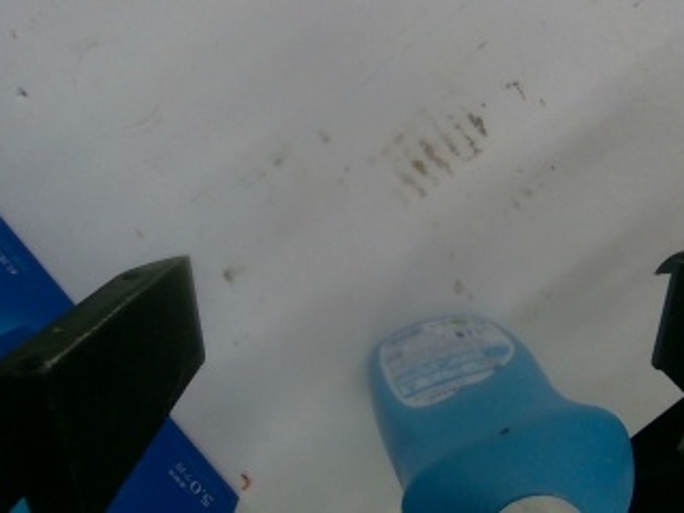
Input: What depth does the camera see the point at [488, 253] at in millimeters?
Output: Approximately 291 mm
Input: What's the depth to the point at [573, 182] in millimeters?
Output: Approximately 287 mm
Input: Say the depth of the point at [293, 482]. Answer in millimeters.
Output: Approximately 305 mm
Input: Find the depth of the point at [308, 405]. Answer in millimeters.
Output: Approximately 300 mm
